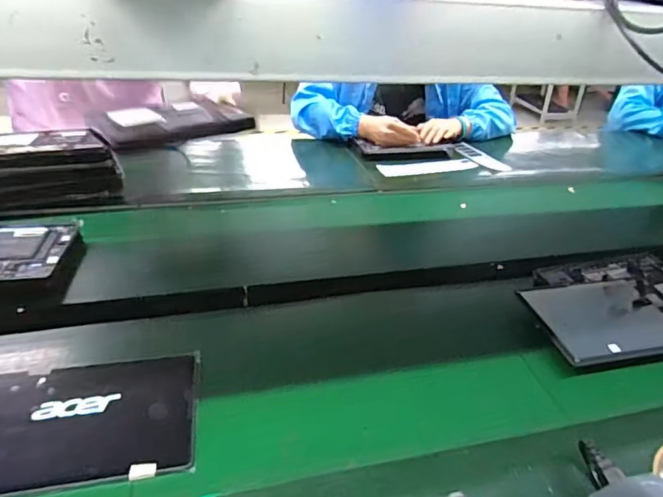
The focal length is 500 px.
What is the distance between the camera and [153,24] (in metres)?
0.268

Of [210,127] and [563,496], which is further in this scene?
[210,127]

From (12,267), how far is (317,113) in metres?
0.848

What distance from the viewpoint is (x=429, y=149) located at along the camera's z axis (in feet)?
4.375

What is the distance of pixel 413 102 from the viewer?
154.2cm

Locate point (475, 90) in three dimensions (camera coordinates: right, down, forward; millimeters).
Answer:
(456, -499, 1563)

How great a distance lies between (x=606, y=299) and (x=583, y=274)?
0.209 ft

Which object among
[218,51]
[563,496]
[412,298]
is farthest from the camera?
[412,298]

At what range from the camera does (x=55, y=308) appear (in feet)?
2.448

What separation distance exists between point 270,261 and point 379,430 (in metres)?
0.746

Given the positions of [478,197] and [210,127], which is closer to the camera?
[210,127]

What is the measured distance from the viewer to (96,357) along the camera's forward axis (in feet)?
2.266

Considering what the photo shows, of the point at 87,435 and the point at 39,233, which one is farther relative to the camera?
the point at 39,233

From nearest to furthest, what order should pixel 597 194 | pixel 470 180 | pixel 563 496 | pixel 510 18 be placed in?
1. pixel 510 18
2. pixel 563 496
3. pixel 597 194
4. pixel 470 180

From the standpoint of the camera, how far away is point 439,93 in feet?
4.995

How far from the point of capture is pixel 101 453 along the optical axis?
0.546 m

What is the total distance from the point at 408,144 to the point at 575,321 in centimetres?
64.5

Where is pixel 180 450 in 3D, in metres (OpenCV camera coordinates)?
(-0.159, 0.214, 0.543)

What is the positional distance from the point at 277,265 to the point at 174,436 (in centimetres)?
75.9

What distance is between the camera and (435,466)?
54.9cm

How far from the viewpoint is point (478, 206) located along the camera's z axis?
4.102ft

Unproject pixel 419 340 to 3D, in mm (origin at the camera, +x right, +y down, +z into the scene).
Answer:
(146, 151, 822)

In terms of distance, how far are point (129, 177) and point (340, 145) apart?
58.5cm
